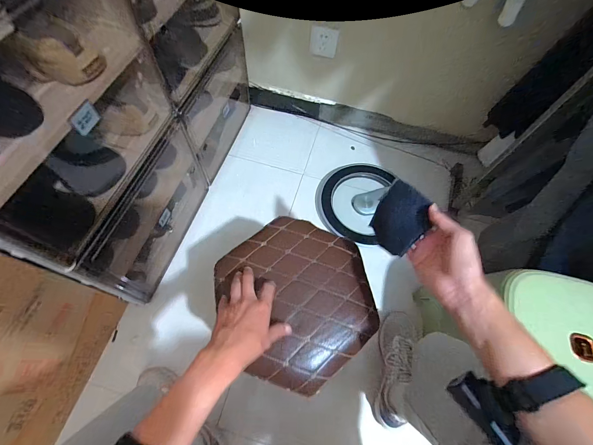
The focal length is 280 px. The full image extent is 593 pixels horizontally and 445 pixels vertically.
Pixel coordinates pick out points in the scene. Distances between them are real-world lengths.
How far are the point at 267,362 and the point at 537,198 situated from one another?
0.702 m

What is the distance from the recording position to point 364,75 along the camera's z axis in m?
1.071

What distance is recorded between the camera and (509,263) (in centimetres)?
75.5

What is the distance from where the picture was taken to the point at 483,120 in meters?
1.009

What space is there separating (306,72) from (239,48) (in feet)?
0.881

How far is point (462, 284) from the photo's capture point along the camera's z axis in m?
0.338

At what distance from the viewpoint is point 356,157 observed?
116.4cm

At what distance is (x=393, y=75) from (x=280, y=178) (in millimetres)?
567

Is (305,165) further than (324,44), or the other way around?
(305,165)

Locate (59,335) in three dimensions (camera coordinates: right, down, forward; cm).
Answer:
(-51.8, 24.6, 62.0)

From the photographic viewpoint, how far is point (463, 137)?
1.073 metres

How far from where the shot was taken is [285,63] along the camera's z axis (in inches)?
43.08

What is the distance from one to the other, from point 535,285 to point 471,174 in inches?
23.18

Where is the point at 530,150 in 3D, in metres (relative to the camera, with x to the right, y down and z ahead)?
(0.604, -0.186, 0.733)

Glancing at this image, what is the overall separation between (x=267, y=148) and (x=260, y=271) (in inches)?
29.36

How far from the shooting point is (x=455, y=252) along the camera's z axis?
0.352 metres

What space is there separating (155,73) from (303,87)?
0.634m

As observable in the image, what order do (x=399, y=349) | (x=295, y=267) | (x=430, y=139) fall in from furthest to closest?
(x=430, y=139) → (x=399, y=349) → (x=295, y=267)

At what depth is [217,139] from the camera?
1.097 m

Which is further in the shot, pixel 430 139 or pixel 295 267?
pixel 430 139

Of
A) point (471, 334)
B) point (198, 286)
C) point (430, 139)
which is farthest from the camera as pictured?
point (430, 139)

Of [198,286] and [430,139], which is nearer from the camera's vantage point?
[198,286]

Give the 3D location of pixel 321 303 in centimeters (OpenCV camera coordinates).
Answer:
(4.3, 14.1, 49.5)
